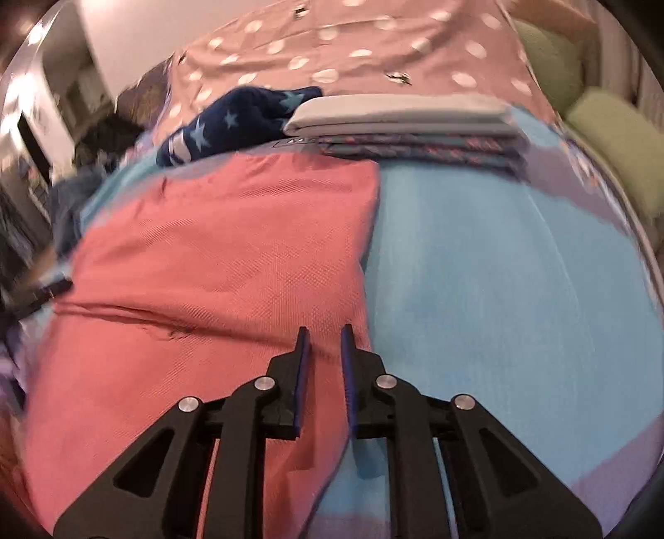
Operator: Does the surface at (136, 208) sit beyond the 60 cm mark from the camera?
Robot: no
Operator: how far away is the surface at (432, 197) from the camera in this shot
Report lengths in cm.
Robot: I'd say 17.7 cm.
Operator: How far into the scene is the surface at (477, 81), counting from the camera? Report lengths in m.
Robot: Maybe 0.487 m.
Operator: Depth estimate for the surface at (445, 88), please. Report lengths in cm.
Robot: 49.6 cm, roughly.
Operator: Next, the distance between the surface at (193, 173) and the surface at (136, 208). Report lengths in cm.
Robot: They're about 9.4 cm apart.
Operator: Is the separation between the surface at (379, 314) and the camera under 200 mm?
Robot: yes
